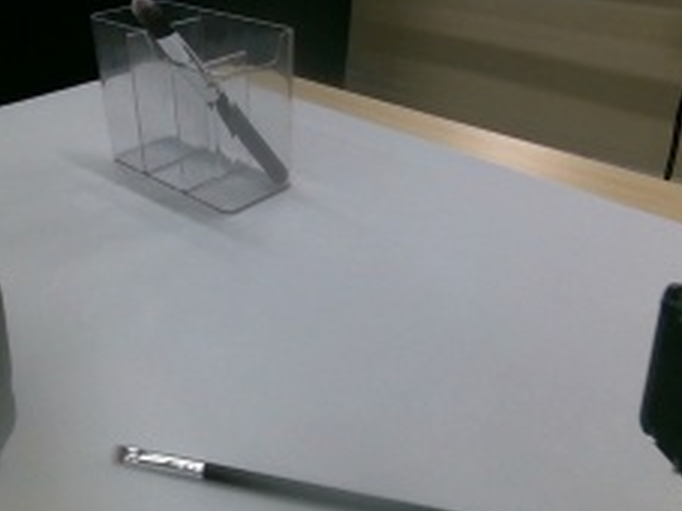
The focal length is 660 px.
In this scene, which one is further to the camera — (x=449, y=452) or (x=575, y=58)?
(x=575, y=58)

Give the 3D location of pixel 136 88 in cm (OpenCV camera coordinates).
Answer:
(-12.7, -10.4, 39.4)

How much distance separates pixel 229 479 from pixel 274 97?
23.1 cm

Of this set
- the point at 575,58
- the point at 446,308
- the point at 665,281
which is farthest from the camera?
the point at 575,58

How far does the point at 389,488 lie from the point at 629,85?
1.39 meters

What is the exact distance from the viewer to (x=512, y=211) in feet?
1.33

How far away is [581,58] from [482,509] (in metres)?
1.40

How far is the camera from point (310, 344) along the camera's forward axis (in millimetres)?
293

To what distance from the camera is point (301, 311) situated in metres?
0.31

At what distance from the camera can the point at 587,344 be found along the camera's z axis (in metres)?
0.30

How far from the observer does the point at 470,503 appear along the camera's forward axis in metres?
0.23

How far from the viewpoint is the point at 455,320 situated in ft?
1.02

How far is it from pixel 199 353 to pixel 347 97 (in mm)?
417

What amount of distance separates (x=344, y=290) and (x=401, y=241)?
2.26 inches

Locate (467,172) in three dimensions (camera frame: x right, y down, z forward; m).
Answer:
(0.083, -0.055, 0.450)

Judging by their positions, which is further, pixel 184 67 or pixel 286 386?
pixel 184 67

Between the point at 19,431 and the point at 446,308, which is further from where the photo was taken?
the point at 446,308

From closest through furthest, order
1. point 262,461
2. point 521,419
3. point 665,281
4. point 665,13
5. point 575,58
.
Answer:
point 262,461, point 521,419, point 665,281, point 665,13, point 575,58

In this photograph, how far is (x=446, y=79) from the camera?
1647 millimetres

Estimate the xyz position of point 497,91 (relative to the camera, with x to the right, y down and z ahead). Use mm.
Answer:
(361, -385, 1586)

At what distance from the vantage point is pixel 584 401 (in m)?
0.27

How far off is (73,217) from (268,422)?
20.7 cm

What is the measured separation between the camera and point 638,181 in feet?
1.62
